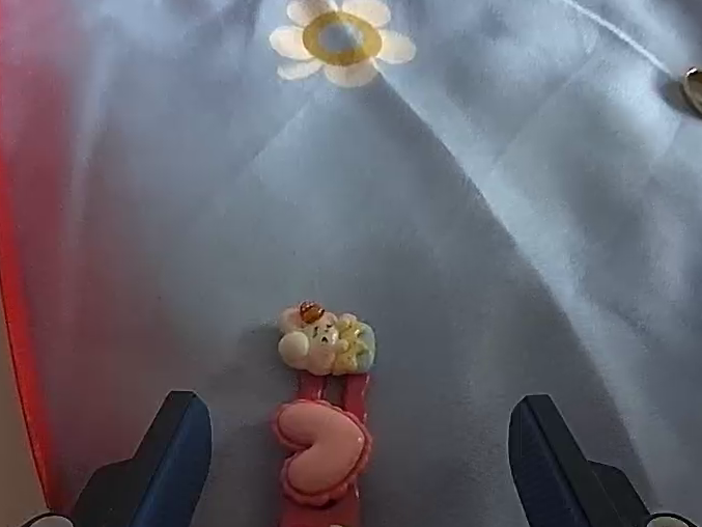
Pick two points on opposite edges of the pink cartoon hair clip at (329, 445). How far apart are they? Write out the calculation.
Actual size ≈ 1.8 cm
Edge pixels: (281, 444), (371, 447)
Size in the image = √((371 - 281)² + (447 - 444)²) = 90 px
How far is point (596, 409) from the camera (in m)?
0.135
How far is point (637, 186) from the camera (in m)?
0.176
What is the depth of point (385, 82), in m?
0.187
